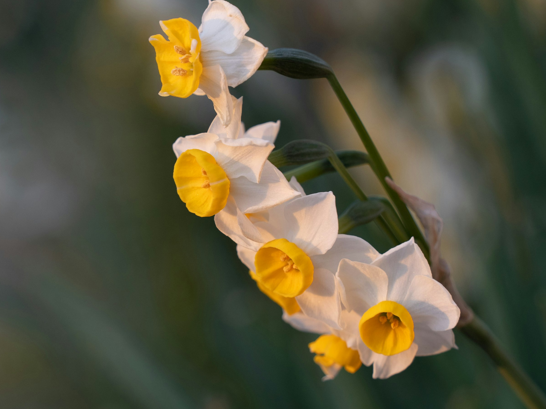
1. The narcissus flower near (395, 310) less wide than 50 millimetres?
Yep.
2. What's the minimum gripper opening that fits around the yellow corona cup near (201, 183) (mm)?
17
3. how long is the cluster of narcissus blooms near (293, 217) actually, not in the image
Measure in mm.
104
